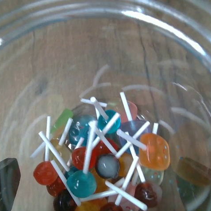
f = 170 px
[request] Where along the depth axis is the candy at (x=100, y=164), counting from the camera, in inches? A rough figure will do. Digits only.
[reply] 4
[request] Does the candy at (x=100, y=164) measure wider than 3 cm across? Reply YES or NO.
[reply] NO
